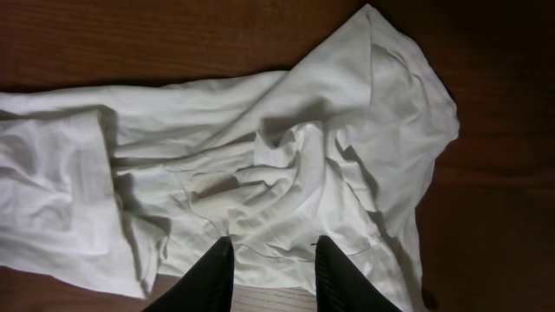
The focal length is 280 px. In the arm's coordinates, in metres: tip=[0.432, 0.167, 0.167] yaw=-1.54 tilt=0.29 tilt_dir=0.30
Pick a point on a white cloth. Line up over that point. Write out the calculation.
White cloth: pixel (272, 159)
Spot straight below the gripper: (289, 167)
Error right in the picture ≈ -0.016 m
Error up in the picture ≈ 0.007 m
Picture right, in the arm's axes = (cos(yaw), sin(yaw)) = (cos(-1.54), sin(-1.54)) = (0.031, -1.000)
Picture up, in the arm's axes = (-sin(yaw), cos(yaw)) = (1.000, 0.031)
Move = error right × picture right + error up × picture up = -0.016 × (0.031, -1.000) + 0.007 × (1.000, 0.031) = (0.007, 0.016) m
Goal = tip + move = (0.432, 0.167) + (0.007, 0.016) = (0.439, 0.183) m
Distance to move = √(0.007² + 0.016²) = 0.017 m
Lined up to begin with (within 0.02 m)? 0.017 < 0.02, so yes
